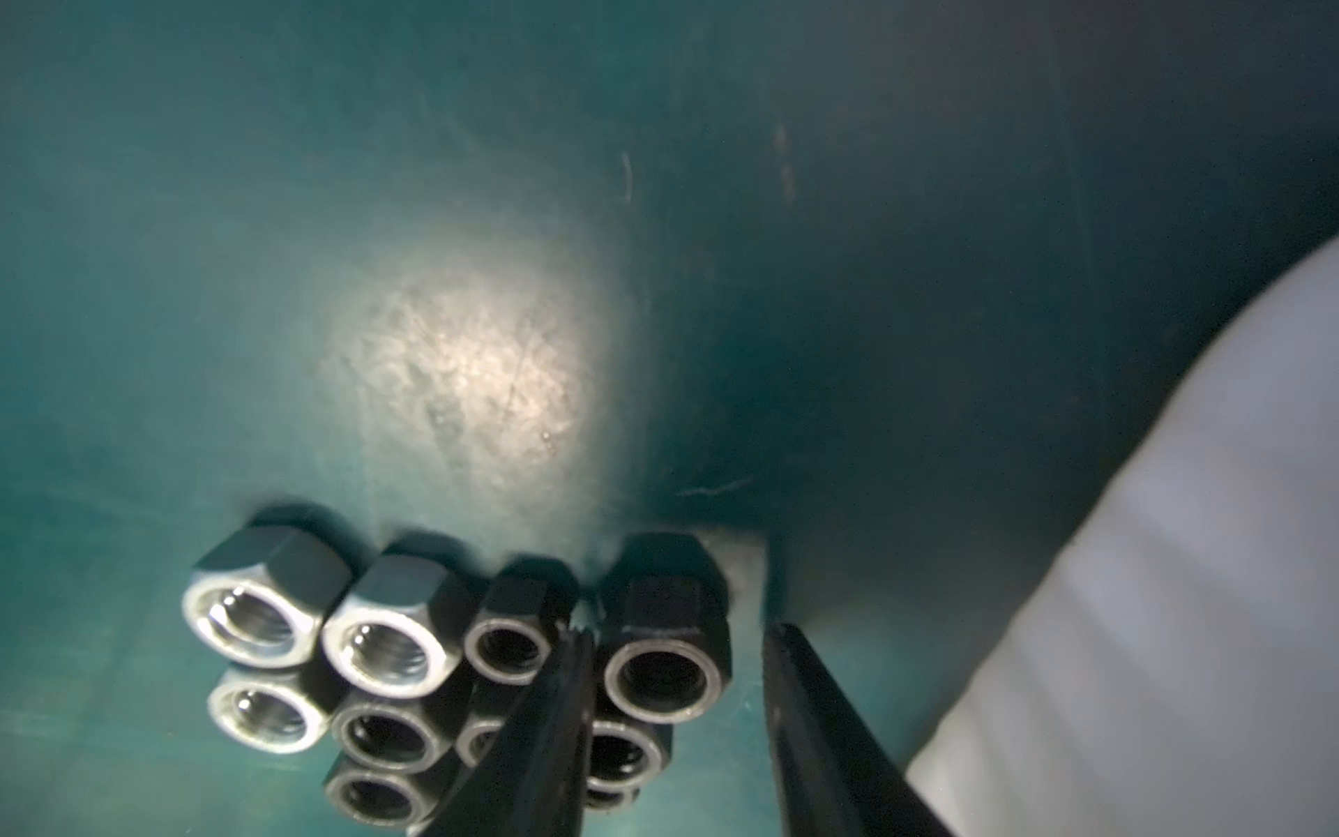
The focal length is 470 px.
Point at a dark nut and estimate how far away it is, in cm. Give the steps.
Location: (267, 585)
Opposite edges: (229, 658), (294, 528)
Size in the image = √((294 - 229)² + (658 - 528)²) = 145 px
True size ≈ 2.7 cm
Distance = focal length × true size / size in the image = 470 × 2.7 / 145 = 8.8 cm
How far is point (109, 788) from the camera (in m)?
0.125
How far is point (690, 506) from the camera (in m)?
0.086
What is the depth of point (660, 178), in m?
0.065
